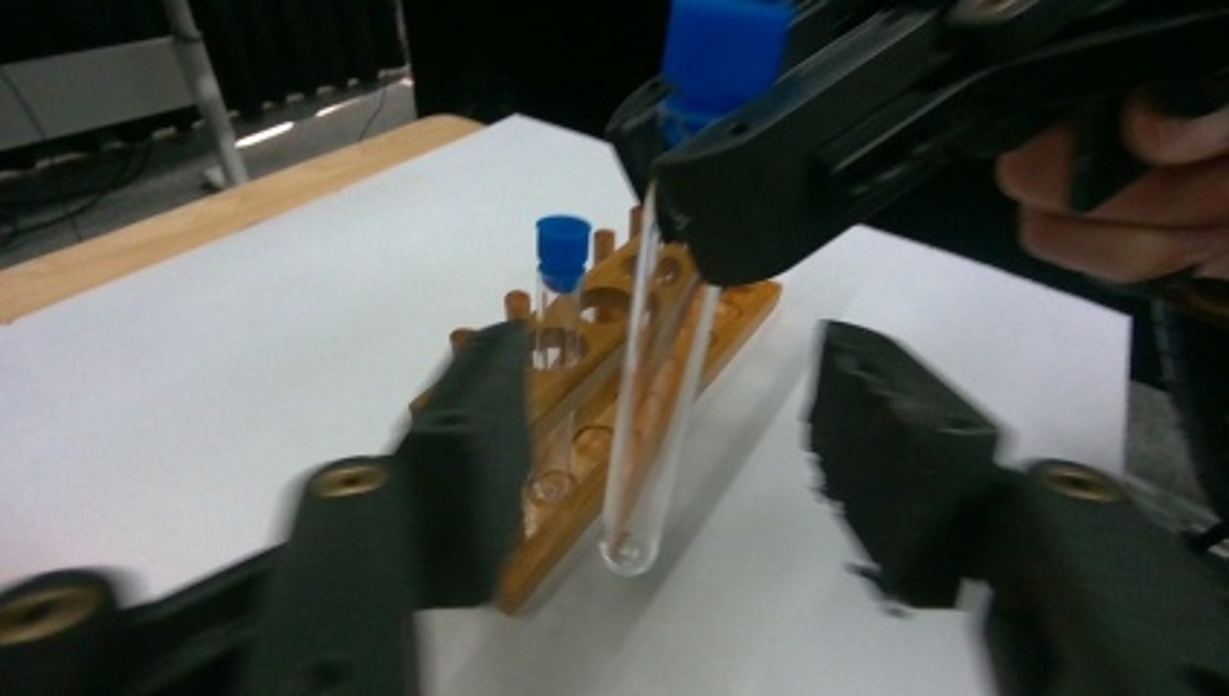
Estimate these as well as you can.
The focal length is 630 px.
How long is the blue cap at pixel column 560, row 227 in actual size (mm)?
22

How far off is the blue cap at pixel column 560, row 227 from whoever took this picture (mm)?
186

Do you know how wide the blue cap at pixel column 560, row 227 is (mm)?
14

